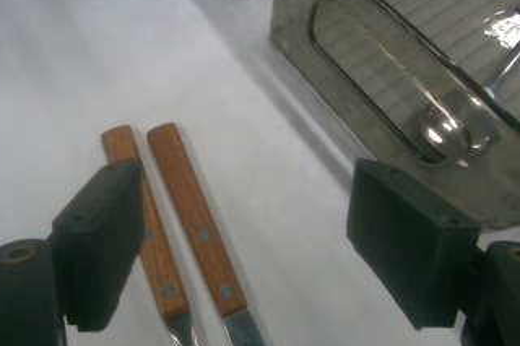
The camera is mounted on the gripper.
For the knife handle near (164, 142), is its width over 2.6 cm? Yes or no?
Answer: No.
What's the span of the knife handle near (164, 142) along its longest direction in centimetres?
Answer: 9.6 cm.
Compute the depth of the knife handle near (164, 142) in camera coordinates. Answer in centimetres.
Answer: 18.3 cm.
